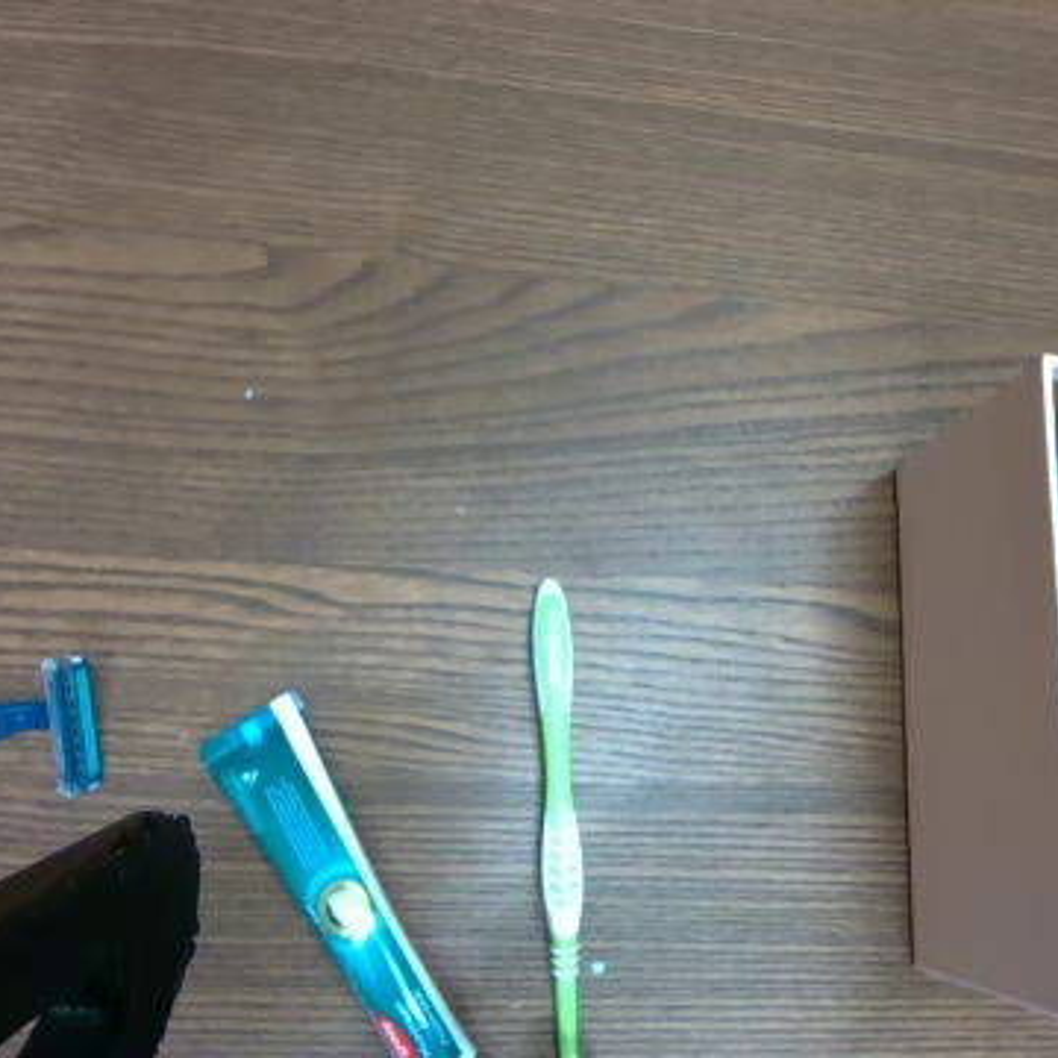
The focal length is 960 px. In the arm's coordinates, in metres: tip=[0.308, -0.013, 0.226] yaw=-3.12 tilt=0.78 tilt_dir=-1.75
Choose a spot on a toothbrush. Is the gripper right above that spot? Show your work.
Toothbrush: at (562, 862)
Going straight down, the gripper lands at: (503, 840)
Gap right in the picture ≈ 0.019 m
Gap up in the picture ≈ -0.007 m
Picture right, in the arm's axes = (cos(yaw), sin(yaw)) = (cos(-3.12), sin(-3.12)) = (-1.000, -0.022)
Picture up, in the arm's axes = (-sin(yaw), cos(yaw)) = (0.022, -1.000)
Move = gap right * picture right + gap up * picture up = 0.019 * (-1.000, -0.022) + (-0.007) * (0.022, -1.000) = (-0.019, 0.007) m
Target = tip + move = (0.308, -0.013) + (-0.019, 0.007) = (0.289, -0.006) m
Length of the move = sqrt((-0.019)^2 + 0.007^2) = 0.02025 m
Lined up (within 0.02 m)? 0.02025 >= 0.02, so no
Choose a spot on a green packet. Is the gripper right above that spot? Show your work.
Green packet: at (263, 759)
Going straight down, the gripper lands at: (503, 840)
Gap right in the picture ≈ -0.078 m
Gap up in the picture ≈ 0.024 m
Picture right, in the arm's axes = (cos(yaw), sin(yaw)) = (cos(-3.12), sin(-3.12)) = (-1.000, -0.022)
Picture up, in the arm's axes = (-sin(yaw), cos(yaw)) = (0.022, -1.000)
Move = gap right * picture right + gap up * picture up = -0.078 * (-1.000, -0.022) + 0.024 * (0.022, -1.000) = (0.079, -0.022) m
Target = tip + move = (0.308, -0.013) + (0.079, -0.022) = (0.387, -0.035) m
Length of the move = sqrt(0.079^2 + (-0.022)^2) = 0.082 m
Lined up (within 0.02 m)? 0.082 >= 0.02, so no
